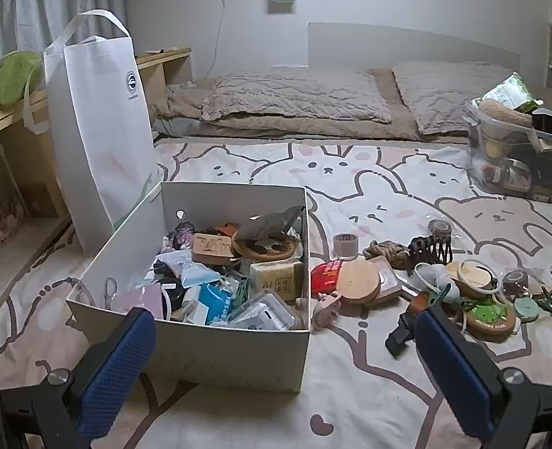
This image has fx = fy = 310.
[request] ok so the open white cardboard box at (205,350) and the point at (143,0), which one is further away from the camera in this shot
[reply] the point at (143,0)
[request] I'm trying to tell which is farther from the camera, the point at (295,233) or the point at (147,415).
[reply] the point at (295,233)
[request] I need to know which of the point at (127,402) and the point at (379,106) is farther from the camera.
[reply] the point at (379,106)
